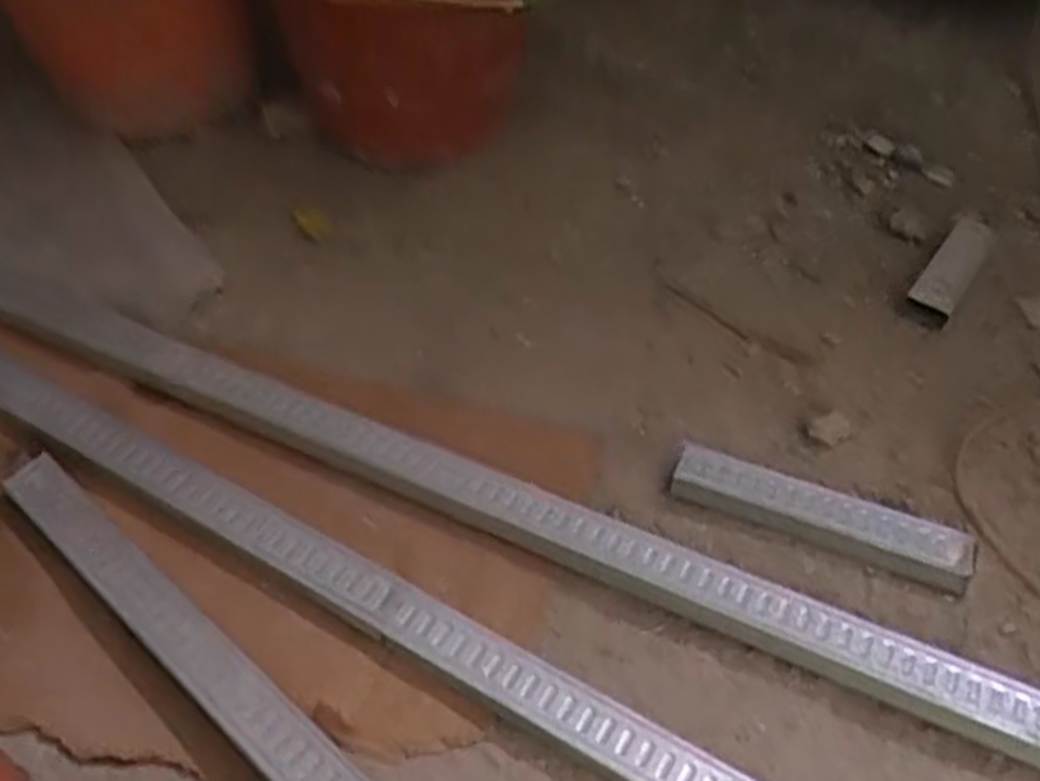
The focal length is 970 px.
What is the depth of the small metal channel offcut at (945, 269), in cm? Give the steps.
Endpoints: (979, 221), (926, 309)
Physical size ≈ 8.0 cm
Apparent size = √((979 − 926)² + (309 − 221)²) = 103 px
Distance from the camera = focal length × physical size ÷ apparent size = 970 × 8.0 ÷ 103 = 75.3 cm
